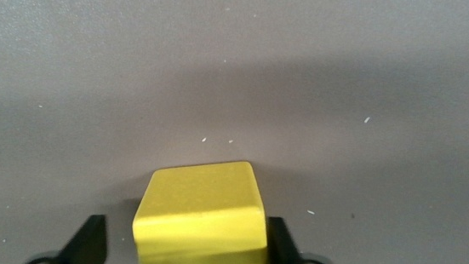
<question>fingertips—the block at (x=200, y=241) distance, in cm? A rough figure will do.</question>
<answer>4 centimeters</answer>
